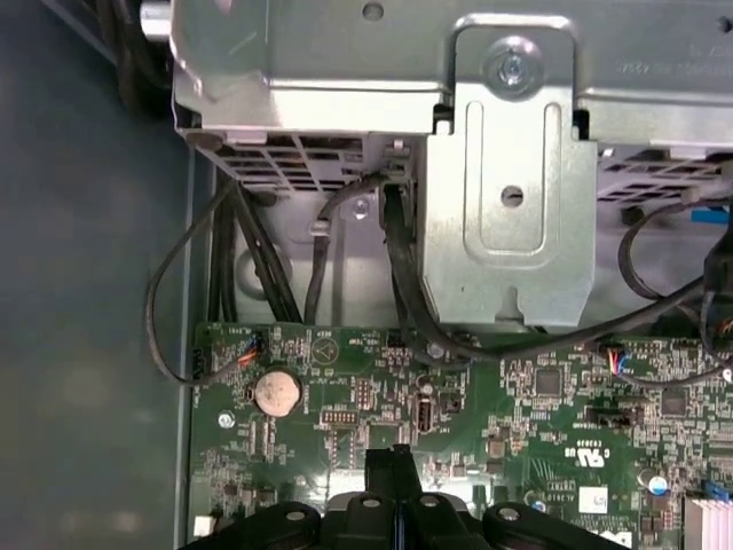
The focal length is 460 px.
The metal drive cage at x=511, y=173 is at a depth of 127 millimeters.
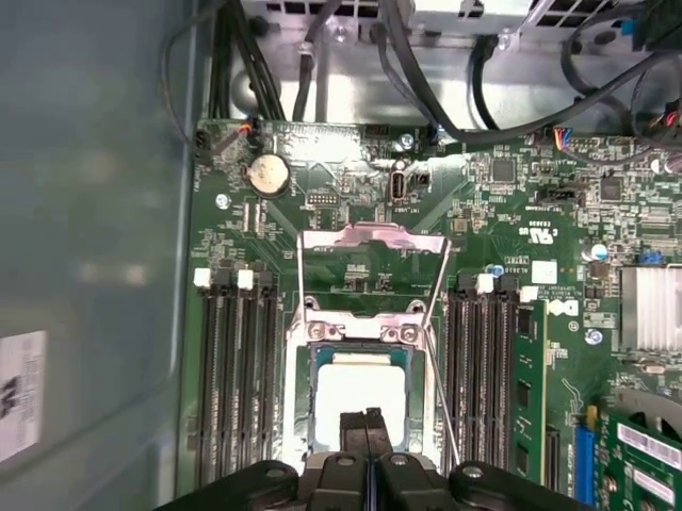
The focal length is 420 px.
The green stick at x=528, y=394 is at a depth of 195 millimeters.
